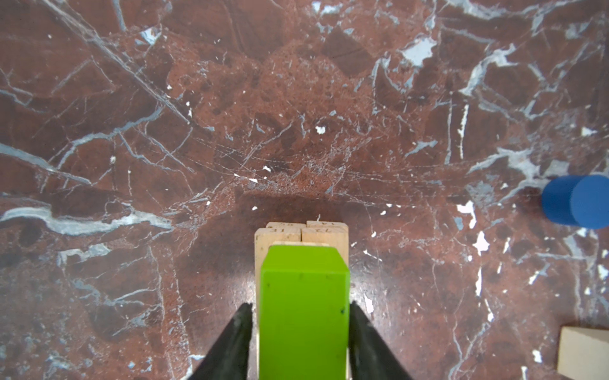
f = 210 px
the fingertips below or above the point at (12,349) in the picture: Above
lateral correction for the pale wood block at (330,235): 20 millimeters right
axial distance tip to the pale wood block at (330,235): 30 millimeters
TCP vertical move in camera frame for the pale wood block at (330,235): Up
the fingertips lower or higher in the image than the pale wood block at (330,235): Lower
